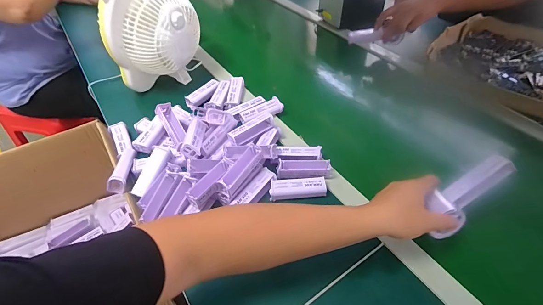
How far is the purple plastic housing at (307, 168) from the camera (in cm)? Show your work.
Edge pixels: (276, 168), (331, 168)
Real size ≈ 10.5 cm
Apparent size = 331 - 276 = 55 px
Focal length ≈ 300 px
Distance from the camera = focal length × real size / apparent size = 300 × 10.5 / 55 = 57.3 cm
